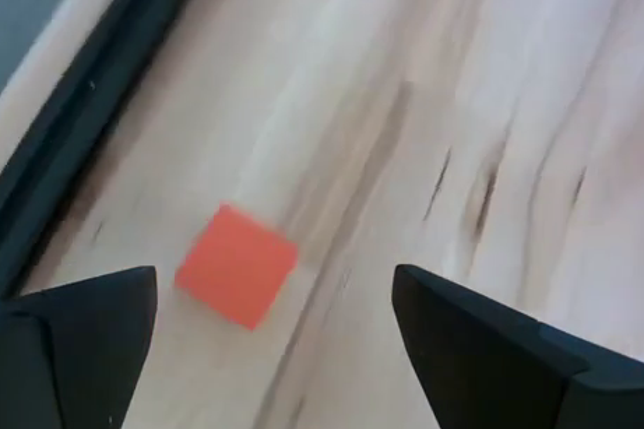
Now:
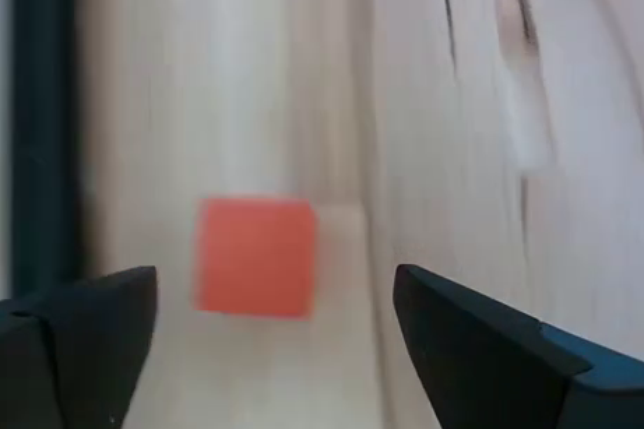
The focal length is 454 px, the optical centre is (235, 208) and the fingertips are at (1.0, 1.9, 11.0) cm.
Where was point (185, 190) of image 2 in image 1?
[196, 186]
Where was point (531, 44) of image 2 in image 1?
[478, 230]
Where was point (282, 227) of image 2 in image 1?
[276, 255]
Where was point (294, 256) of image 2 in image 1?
[268, 279]
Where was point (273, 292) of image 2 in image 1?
[242, 298]
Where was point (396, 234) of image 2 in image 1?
[330, 305]
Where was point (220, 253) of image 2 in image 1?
[213, 248]
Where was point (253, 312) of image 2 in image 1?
[219, 306]
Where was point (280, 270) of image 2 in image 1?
[256, 285]
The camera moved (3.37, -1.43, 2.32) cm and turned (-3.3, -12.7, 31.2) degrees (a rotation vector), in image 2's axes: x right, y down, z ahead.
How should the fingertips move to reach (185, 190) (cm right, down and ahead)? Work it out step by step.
Same point in image 1: (196, 186)
Lens distortion: small
With the camera's turn undone = (196, 186) rotated by (3.3, 12.7, -31.2) degrees = (279, 157)
Shift in x = 279 - 185 = 94 px
Pixels from centre = 279 - 235 = 44 px
Depth = (focal length · move right - pixels from centre · move ahead) / shift = (454 · 3.37 - 44 · 2.32) / 94 = (1529.98 - 102.08) / 94 = 1427.9 / 94 = 15.2 cm
Right of the camera = (x - centre x) · depth / focal length = (185 - 235) · 15.2 / 454 = -1.7 cm
Down from the camera = (y - centre y) · depth / focal length = (190 - 208) · 15.2 / 454 = -0.6 cm
Offset = (right, down, depth) - fingertips = (-1.7, -0.6, 15.2) - (1.0, 1.9, 11.0) = (-2.7, -2.5, 4.2) cm
Between the fingers? no
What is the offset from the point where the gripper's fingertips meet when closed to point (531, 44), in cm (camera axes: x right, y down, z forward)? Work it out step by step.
Same point in image 1: (478, 230)
Lens distortion: small
With the camera's turn undone = (478, 230) rotated by (3.3, 12.7, -31.2) degrees = (588, 26)
Shift in x = 588 - 531 = 57 px
Pixels from centre = 588 - 235 = 353 px
Depth = (focal length · move right - pixels from centre · move ahead) / shift = (454 · 3.37 - 353 · 2.32) / 57 = (1529.98 - 818.96) / 57 = 711.02 / 57 = 12.5 cm
Right of the camera ≈ 8.3 cm
Down from the camera ≈ -4.6 cm
Offset = (right, down, depth) - fingertips = (8.3, -4.6, 12.5) - (1.0, 1.9, 11.0) = (7.3, -6.5, 1.5) cm
Between the fingers? no
